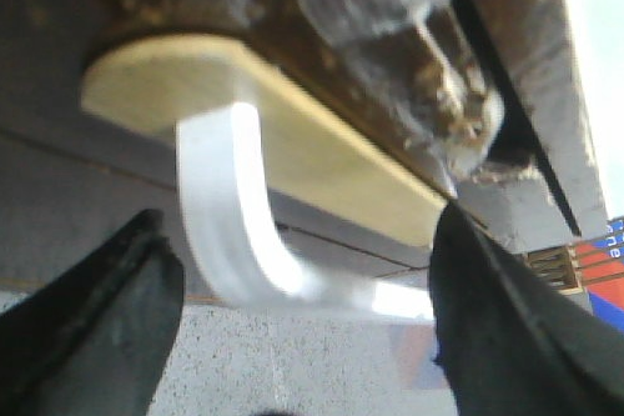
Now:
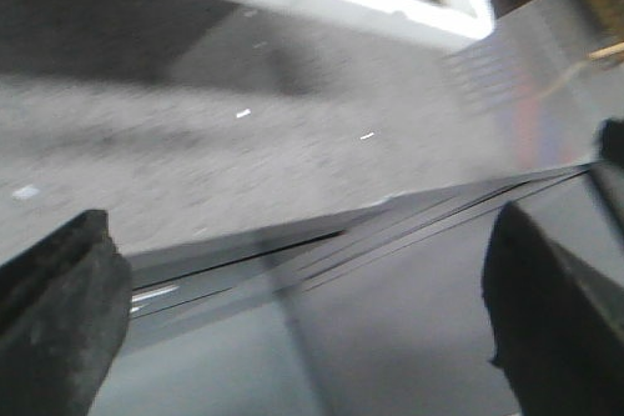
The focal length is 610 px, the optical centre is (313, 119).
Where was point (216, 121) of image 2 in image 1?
out of view
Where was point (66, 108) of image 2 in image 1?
out of view
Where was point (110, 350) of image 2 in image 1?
on the gripper
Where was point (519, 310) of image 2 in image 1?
on the gripper
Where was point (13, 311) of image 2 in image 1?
on the gripper
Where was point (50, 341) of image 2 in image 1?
on the gripper
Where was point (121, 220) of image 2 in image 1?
out of view
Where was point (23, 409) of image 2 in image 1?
on the gripper
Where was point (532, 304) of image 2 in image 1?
on the gripper
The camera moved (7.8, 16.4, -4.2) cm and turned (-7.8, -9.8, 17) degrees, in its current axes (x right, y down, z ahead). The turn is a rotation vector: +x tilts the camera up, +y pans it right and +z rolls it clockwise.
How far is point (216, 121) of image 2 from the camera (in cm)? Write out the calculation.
Same point in image 1: out of view, so can't triangulate
Depth ≈ 31.8 cm
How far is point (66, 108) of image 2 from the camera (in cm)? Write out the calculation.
Same point in image 1: out of view, so can't triangulate
Depth ≈ 25.6 cm
